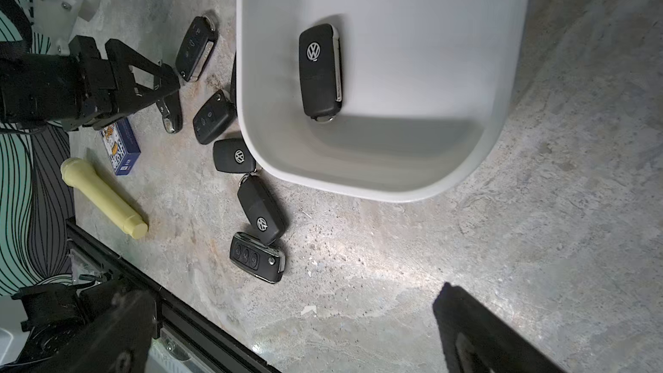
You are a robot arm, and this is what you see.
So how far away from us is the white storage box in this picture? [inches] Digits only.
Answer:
7.6
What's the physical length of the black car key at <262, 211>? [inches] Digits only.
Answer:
2.6
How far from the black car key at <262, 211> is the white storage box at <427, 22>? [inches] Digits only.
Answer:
7.7
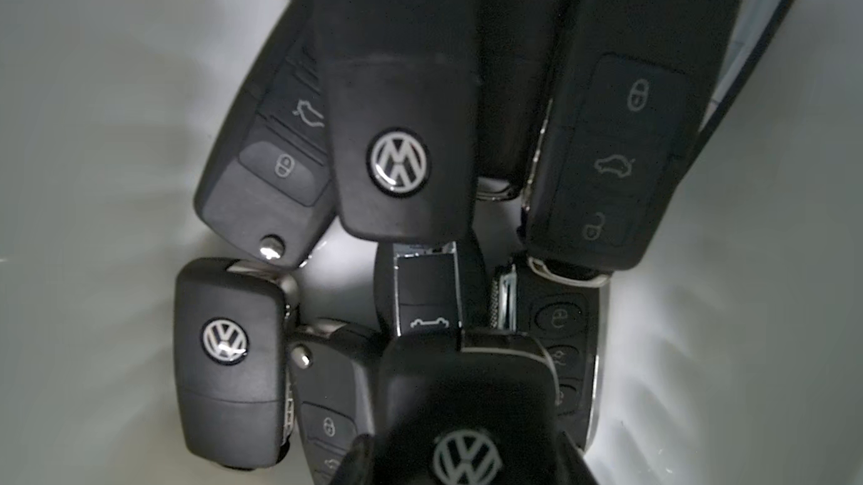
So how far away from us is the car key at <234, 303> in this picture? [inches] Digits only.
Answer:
4.8
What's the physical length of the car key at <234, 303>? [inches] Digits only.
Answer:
2.5
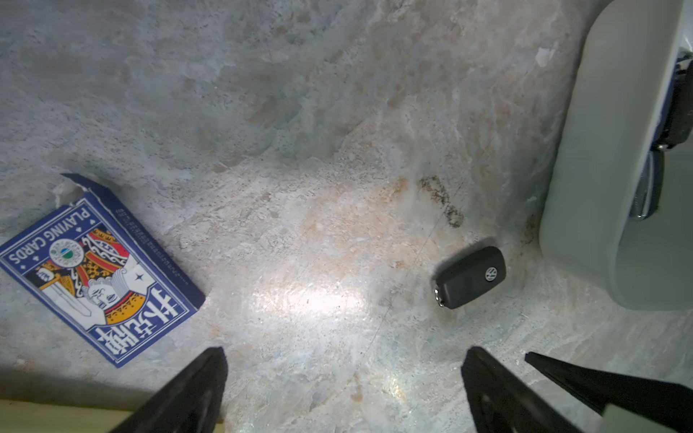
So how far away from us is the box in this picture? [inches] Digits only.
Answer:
5.4
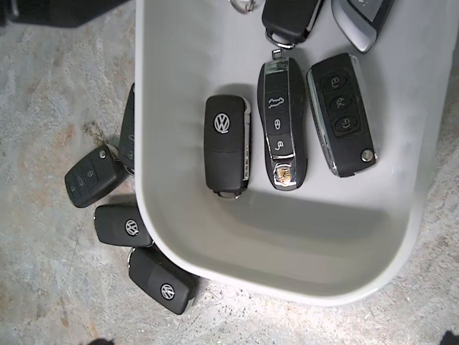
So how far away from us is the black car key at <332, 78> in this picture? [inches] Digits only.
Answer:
7.8
